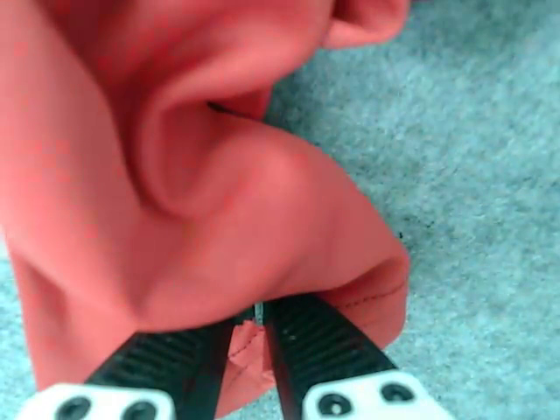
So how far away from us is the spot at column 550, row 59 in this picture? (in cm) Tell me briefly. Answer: About 10.9 cm from the camera.
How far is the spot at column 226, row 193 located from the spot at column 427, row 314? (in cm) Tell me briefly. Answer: Roughly 8.9 cm.
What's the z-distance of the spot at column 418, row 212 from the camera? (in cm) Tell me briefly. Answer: I'd estimate 12.6 cm.
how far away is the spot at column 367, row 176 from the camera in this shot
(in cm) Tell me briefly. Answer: I'd say 12.1 cm.
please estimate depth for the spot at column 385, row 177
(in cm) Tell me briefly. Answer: It's about 12.1 cm away.
